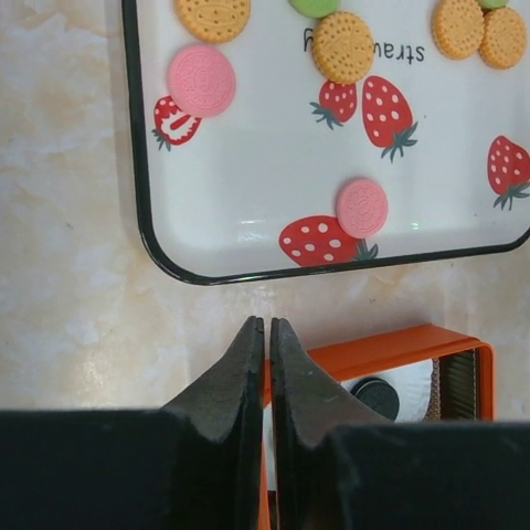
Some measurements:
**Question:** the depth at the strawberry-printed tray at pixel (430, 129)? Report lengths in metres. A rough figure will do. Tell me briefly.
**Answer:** 0.39 m, roughly.

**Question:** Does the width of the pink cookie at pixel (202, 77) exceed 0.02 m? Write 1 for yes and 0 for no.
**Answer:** 1

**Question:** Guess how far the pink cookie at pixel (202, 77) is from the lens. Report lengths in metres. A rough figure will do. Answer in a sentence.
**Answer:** That's 0.31 m.

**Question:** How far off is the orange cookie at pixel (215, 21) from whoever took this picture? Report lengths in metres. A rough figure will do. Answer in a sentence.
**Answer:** I'd estimate 0.30 m.

